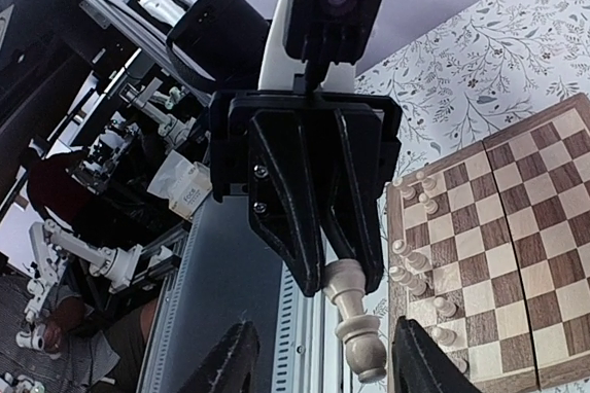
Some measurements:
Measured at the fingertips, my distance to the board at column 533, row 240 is 27.5 cm.
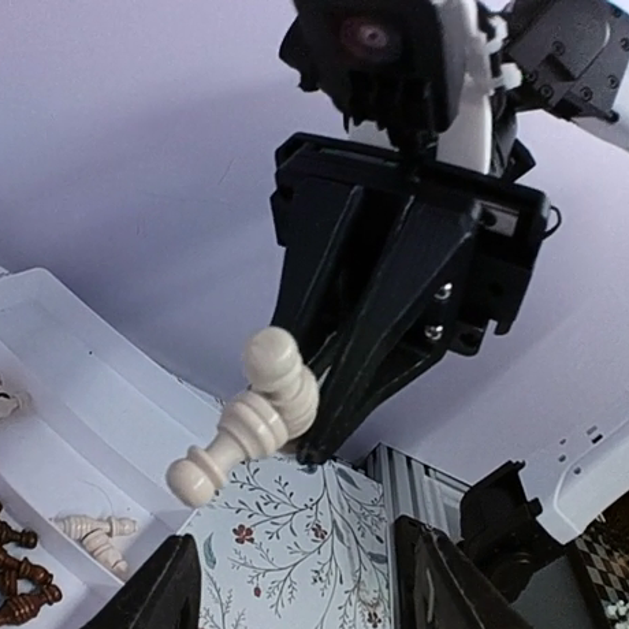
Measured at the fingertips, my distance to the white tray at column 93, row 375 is 34.5 cm.
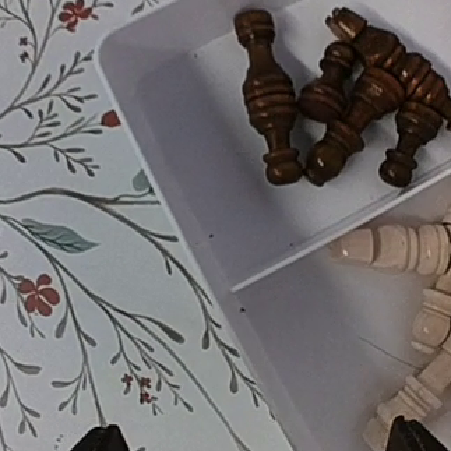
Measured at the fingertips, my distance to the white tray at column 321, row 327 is 6.5 cm.
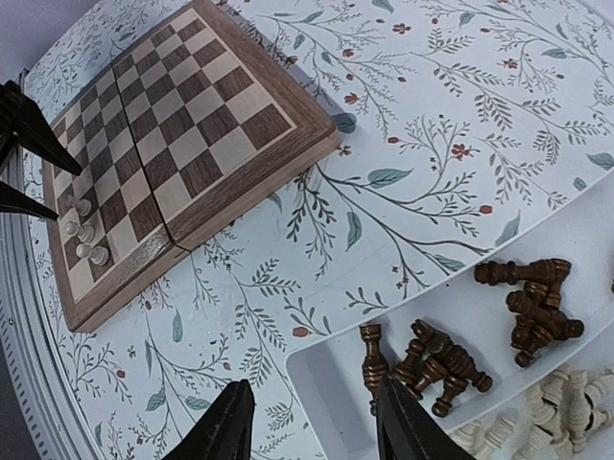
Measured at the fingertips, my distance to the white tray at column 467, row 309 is 13.6 cm.
